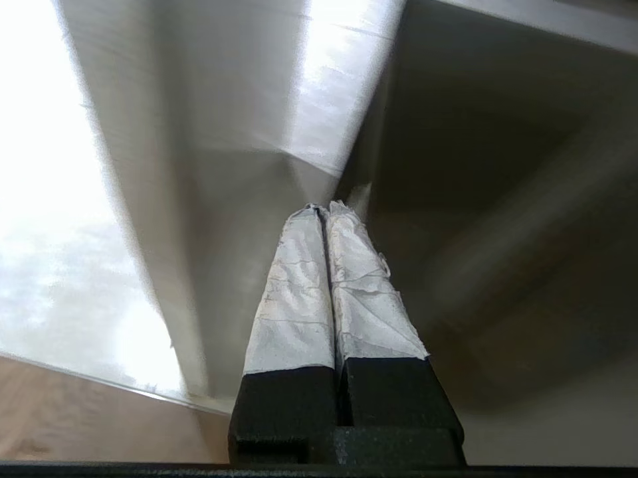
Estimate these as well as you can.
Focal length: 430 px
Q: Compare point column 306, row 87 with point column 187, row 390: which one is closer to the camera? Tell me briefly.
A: Point column 187, row 390 is in front.
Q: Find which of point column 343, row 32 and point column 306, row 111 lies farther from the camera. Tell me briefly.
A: Point column 343, row 32 is the more distant one.
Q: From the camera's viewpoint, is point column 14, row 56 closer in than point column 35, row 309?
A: No.
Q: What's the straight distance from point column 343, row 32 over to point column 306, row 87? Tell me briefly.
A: Around 29.8 centimetres.
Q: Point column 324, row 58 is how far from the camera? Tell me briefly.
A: About 131.3 centimetres from the camera.
